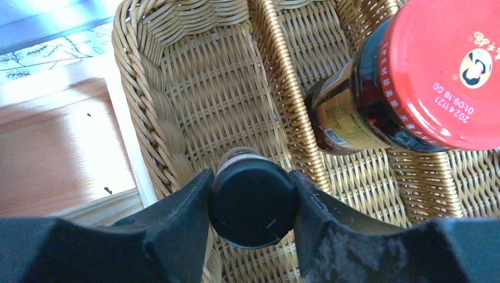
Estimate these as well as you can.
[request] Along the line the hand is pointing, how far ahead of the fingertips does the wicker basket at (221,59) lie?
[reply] Moving straight along its axis, the tool tip reaches the level of the wicker basket after 11.6 centimeters.
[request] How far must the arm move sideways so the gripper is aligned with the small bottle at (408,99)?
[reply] Laterally, the small bottle at (408,99) lies away from the gripper tips by 5.8 centimeters to the right.
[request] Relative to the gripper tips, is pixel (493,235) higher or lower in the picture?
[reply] Pixel (493,235) is lower in the picture.
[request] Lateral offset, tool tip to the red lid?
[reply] Centering the tool tip on the red lid calls for a sideways translation of 7.0 centimeters to the right.
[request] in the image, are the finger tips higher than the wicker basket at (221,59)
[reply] No.
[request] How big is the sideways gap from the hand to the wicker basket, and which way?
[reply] The side offset from the fingertips to the wicker basket works out to 2.7 centimeters to the left.
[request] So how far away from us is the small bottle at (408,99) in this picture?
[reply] The distance between the lens and the small bottle at (408,99) is 9.2 centimeters.
